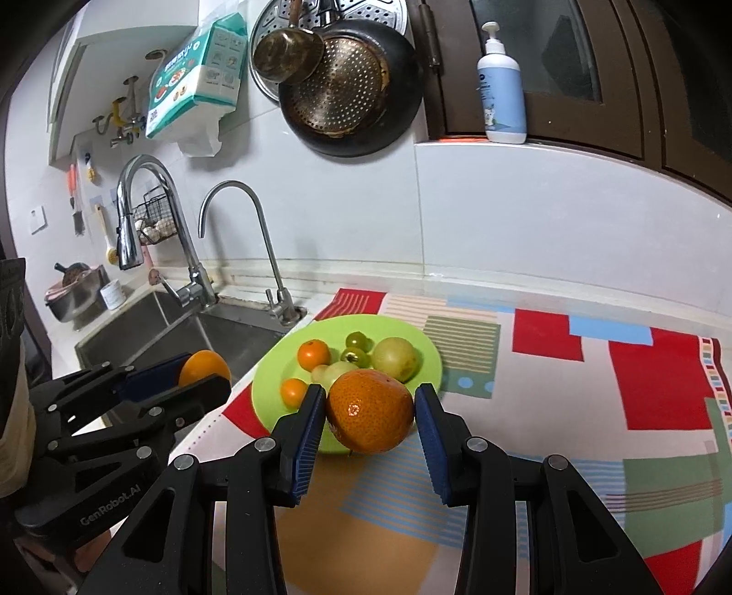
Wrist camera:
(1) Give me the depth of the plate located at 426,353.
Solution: 12.5 inches
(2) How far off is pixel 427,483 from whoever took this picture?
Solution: 8.0 inches
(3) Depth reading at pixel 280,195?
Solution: 18.2 inches
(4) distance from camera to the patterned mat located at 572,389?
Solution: 9.8 inches
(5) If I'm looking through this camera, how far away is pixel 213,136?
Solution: 15.0 inches
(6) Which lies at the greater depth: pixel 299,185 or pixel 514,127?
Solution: pixel 299,185
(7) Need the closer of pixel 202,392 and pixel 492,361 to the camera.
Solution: pixel 202,392
